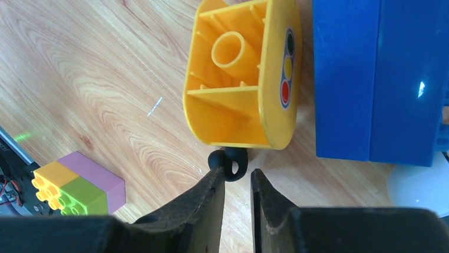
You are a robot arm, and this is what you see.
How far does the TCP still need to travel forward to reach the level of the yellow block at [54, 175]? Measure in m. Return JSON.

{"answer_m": 0.033}

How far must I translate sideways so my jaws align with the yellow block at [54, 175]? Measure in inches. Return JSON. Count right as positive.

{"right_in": -6.3}

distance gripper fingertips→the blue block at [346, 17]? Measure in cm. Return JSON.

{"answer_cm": 9.8}

